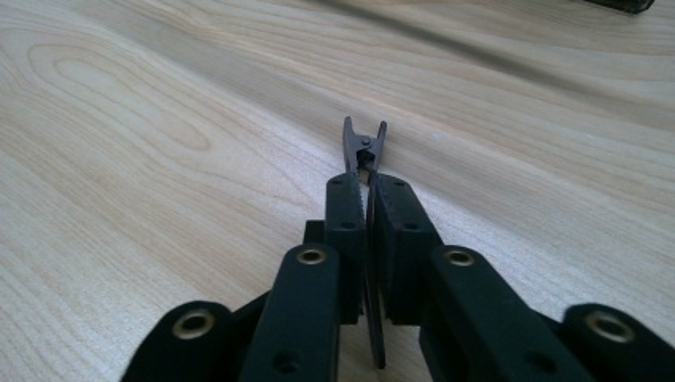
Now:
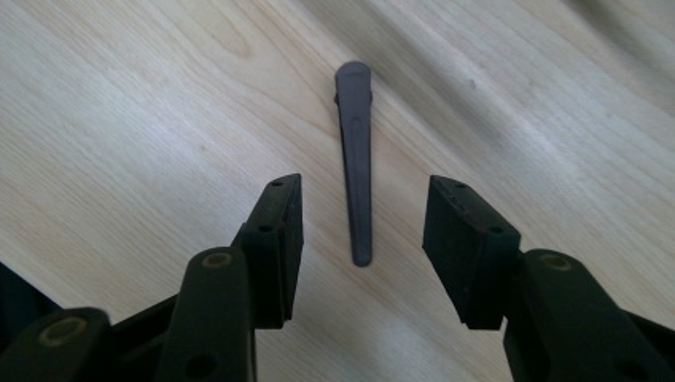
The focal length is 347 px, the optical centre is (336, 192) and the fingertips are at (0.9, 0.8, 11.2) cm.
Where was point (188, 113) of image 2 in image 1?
[137, 208]
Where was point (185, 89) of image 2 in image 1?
[139, 187]
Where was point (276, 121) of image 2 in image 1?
[235, 201]
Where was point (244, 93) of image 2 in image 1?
[201, 180]
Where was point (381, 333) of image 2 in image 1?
out of view
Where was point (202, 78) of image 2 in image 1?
[159, 174]
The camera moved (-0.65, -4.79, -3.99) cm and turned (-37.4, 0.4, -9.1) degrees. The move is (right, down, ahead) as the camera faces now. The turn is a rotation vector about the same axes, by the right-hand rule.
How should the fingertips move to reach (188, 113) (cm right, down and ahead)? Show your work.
In image 1: (137, 208)
Lens distortion: small
With the camera's turn undone = (137, 208) rotated by (37.4, -0.4, 9.1) degrees = (103, -94)
Disparity in y = -94 − 113 = -207 px
Pixels from centre = -94 − 192 = -286 px
Depth = (focal length × move down − pixels from centre × move ahead) ÷ disparity = (347 × (-4.79) − (-286) × (-3.99)) ÷ (-207) = (-1662.13 − 1141.14) ÷ (-207) = -2803.27 ÷ (-207) = 13.5 cm
Right of the camera = (x − centre x) × depth ÷ focal length = (188 − 336) × 13.5 ÷ 347 = -5.8 cm
Down from the camera = (y − centre y) × depth ÷ focal length = (113 − 192) × 13.5 ÷ 347 = -3.1 cm
From the fingertips = (right, down, depth) − fingertips = (-5.8, -3.1, 13.5) − (0.9, 0.8, 11.2) = (-6.7, -3.9, 2.3) cm
Would closing now pinch that exact spot? no
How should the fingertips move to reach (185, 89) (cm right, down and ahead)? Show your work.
In image 1: (139, 187)
Lens distortion: small
With the camera's turn undone = (139, 187) rotated by (37.4, -0.4, 9.1) degrees = (99, -130)
Disparity in y = -130 − 89 = -219 px
Pixels from centre = -130 − 192 = -322 px
Depth = (focal length × move down − pixels from centre × move ahead) ÷ disparity = (347 × (-4.79) − (-322) × (-3.99)) ÷ (-219) = (-1662.13 − 1284.78) ÷ (-219) = -2946.91 ÷ (-219) = 13.5 cm
Right of the camera = (x − centre x) × depth ÷ focal length = (185 − 336) × 13.5 ÷ 347 = -5.9 cm
Down from the camera = (y − centre y) × depth ÷ focal length = (89 − 192) × 13.5 ÷ 347 = -4.0 cm
From the fingertips = (right, down, depth) − fingertips = (-5.9, -4.0, 13.5) − (0.9, 0.8, 11.2) = (-6.8, -4.8, 2.3) cm
Would closing now pinch that exact spot? no
